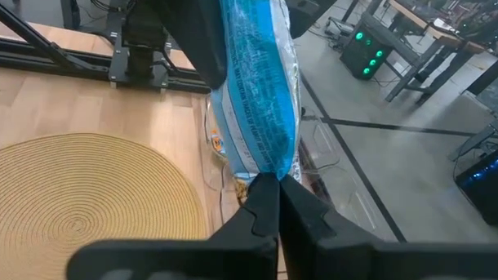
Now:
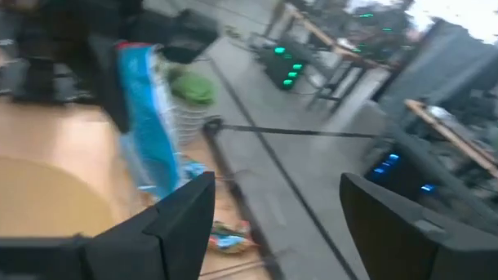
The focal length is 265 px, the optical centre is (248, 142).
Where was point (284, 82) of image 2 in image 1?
[364, 70]
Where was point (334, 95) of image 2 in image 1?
[422, 85]
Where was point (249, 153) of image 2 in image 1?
[321, 145]
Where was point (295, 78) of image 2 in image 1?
[376, 67]
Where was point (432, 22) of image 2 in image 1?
out of view
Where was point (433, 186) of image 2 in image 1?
out of view
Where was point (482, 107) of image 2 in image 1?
out of view
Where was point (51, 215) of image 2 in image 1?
[148, 191]
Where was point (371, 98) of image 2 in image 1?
[470, 89]
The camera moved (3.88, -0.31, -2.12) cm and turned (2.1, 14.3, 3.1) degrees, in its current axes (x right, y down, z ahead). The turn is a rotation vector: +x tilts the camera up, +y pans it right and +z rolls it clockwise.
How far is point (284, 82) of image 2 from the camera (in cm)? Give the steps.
Same point in image 1: (364, 70)
Lens distortion: small
Corrected for the turn = (364, 70) rotated by (-2.1, -14.3, -3.1) degrees = (288, 81)
Disparity in x = 288 - 284 = 4 px, too small to triangulate
Depth by eye ~ 375.6 cm
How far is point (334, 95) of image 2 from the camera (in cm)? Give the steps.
Same point in image 1: (422, 85)
Lens distortion: small
Corrected for the turn = (422, 85) rotated by (-2.1, -14.3, -3.1) degrees = (336, 95)
Disparity in x = 336 - 334 = 2 px, too small to triangulate
Depth by eye ~ 421.1 cm
